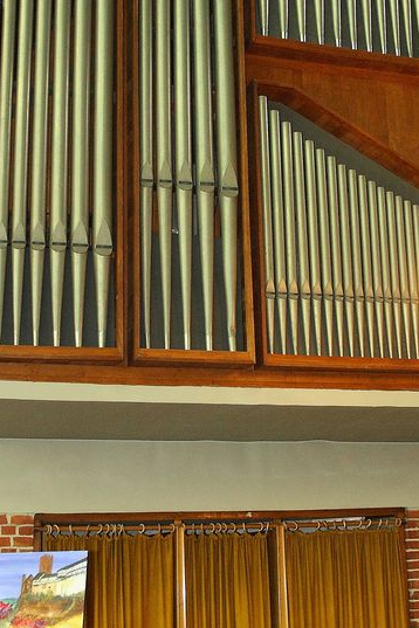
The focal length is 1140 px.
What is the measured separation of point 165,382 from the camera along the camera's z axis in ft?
21.0

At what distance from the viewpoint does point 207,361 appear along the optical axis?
6.43 metres

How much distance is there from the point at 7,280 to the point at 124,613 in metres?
2.41

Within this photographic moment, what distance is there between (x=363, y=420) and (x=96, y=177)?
2375mm

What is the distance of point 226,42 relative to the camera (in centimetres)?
689

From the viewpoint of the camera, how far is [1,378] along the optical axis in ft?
19.9

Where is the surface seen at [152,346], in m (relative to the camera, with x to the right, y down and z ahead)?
(-0.31, 0.18, 6.36)

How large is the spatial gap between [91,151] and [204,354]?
4.38ft

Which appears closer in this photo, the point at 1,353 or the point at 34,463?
the point at 1,353

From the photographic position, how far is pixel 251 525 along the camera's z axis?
310 inches

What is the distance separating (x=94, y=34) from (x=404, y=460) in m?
3.80

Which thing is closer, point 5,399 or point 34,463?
point 5,399

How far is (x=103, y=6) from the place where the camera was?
22.0 ft

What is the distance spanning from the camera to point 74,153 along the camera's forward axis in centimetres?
644

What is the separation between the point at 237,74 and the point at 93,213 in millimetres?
1303

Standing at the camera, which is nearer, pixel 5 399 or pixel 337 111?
pixel 5 399

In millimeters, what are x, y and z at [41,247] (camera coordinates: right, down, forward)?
(-918, -367, 6288)

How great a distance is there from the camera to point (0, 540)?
281 inches

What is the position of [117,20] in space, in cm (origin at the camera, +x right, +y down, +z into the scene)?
(-55, -174, 673)

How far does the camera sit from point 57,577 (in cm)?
569

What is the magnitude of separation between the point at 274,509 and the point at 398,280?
1871 millimetres
